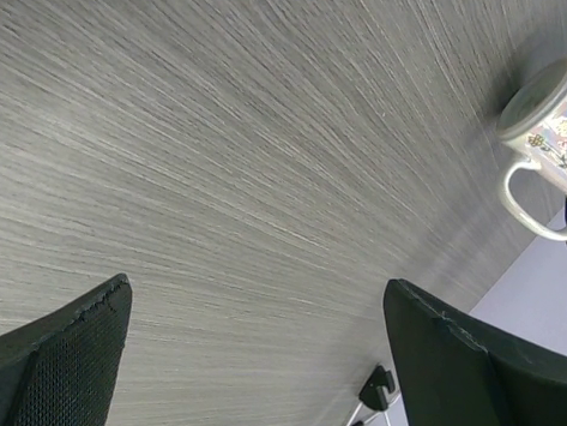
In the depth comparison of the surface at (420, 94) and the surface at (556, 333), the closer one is the surface at (420, 94).
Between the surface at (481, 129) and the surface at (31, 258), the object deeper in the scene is the surface at (481, 129).
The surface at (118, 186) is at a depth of 8.9 inches.
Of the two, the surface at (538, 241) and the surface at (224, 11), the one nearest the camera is the surface at (224, 11).
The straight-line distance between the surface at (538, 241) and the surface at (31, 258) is 33.7 inches.
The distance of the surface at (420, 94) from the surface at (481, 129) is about 4.9 inches.
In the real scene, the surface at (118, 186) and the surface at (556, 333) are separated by 32.8 inches, point to point.
